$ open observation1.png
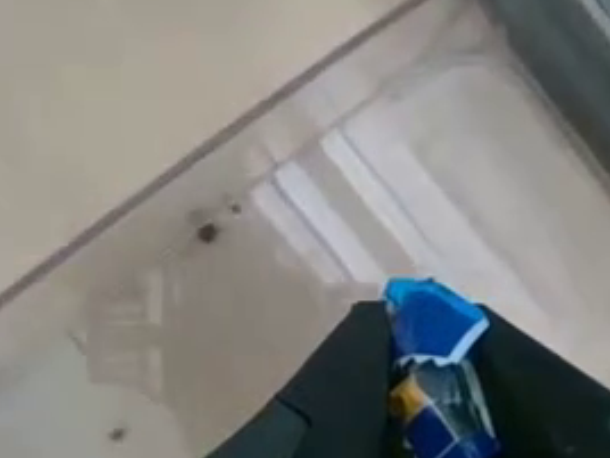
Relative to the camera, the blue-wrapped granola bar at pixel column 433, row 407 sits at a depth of 8.2 centimeters.
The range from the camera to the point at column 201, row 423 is 23.3 centimeters.
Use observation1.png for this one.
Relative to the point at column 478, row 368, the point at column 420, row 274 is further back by 15.9 centimeters.
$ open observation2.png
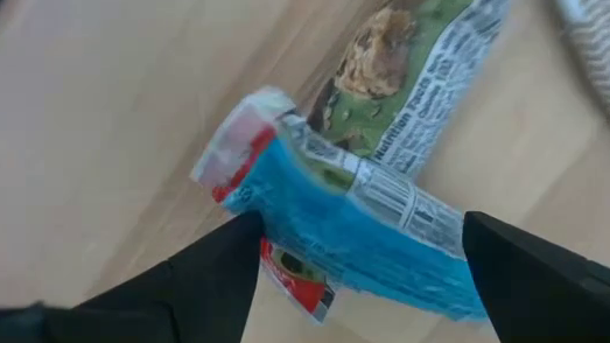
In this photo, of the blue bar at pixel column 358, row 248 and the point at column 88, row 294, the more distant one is the point at column 88, row 294.
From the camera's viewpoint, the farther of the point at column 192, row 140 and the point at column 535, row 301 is the point at column 192, row 140.
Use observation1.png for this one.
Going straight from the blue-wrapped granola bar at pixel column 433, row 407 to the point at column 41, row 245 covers 17.6 centimeters.
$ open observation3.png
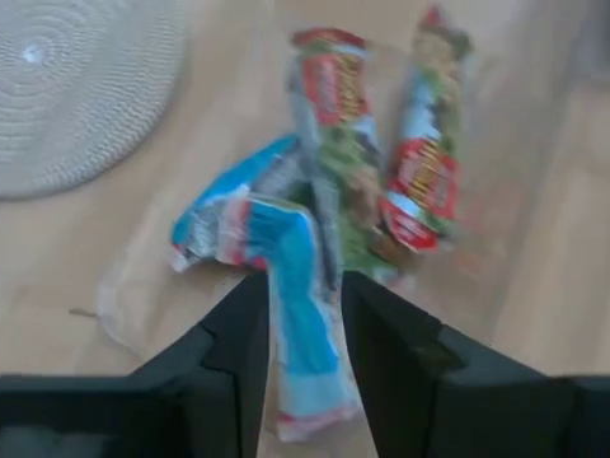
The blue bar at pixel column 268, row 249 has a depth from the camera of 18.6 centimeters.
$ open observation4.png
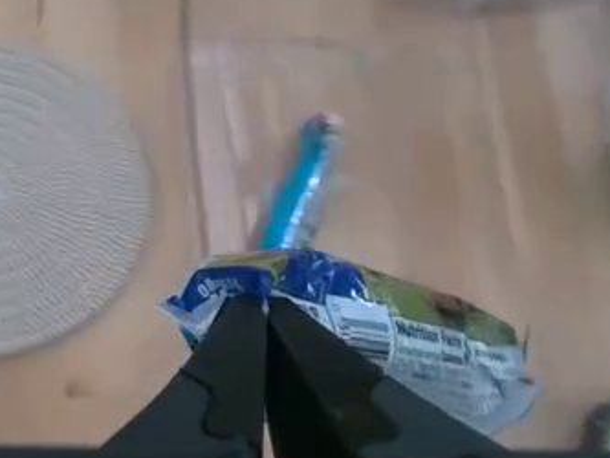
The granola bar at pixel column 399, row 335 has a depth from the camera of 13.9 centimeters.
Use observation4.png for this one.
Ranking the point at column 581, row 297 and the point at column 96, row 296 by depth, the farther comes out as the point at column 581, row 297.
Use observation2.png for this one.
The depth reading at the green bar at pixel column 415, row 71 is 11.2 centimeters.
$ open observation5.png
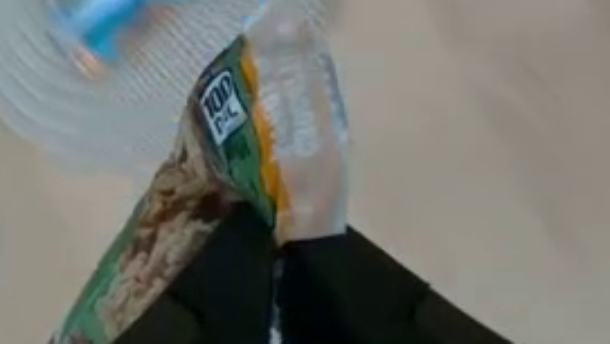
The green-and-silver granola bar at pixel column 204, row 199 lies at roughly 11.0 centimeters from the camera.
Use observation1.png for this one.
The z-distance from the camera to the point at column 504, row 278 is 24.6 centimeters.
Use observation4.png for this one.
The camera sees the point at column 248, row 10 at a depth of 42.0 centimeters.
